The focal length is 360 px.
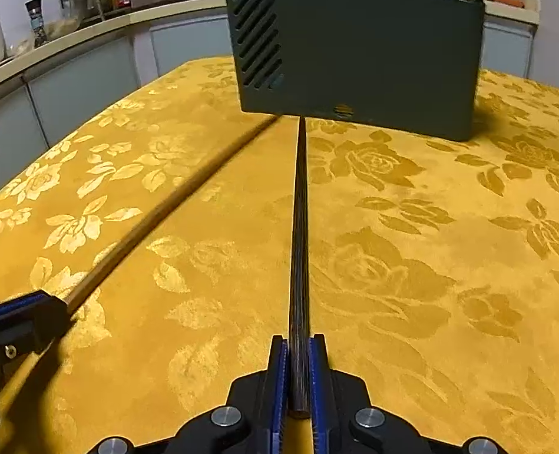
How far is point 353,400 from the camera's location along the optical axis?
0.271 ft

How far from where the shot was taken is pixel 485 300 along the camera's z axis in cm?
13.8

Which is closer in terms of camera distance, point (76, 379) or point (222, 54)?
point (76, 379)

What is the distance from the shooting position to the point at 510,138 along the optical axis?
0.865 feet

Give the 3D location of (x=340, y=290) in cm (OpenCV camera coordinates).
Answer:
(2.6, 2.7, 15.3)

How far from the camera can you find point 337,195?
20.8cm

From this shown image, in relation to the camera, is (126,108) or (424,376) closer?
(424,376)

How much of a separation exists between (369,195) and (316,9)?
0.511ft

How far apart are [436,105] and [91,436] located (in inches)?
11.55

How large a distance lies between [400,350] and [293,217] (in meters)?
0.095

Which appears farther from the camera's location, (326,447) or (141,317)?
(141,317)

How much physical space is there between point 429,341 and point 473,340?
1.9 centimetres

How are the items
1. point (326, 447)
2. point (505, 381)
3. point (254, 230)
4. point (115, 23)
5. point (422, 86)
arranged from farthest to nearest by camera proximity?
1. point (115, 23)
2. point (422, 86)
3. point (254, 230)
4. point (505, 381)
5. point (326, 447)

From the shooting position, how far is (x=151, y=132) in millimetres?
324

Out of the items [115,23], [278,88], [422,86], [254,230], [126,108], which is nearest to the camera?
[254,230]

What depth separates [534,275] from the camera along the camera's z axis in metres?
0.144

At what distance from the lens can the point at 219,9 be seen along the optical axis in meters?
0.898

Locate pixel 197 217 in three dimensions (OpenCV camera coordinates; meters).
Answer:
(-0.047, -0.006, 0.204)

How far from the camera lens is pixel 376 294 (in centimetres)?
14.8

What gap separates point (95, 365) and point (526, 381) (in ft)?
0.571

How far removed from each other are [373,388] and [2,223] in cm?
29.5

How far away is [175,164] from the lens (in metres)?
0.261

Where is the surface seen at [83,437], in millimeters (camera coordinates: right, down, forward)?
(-76, 77, 105)
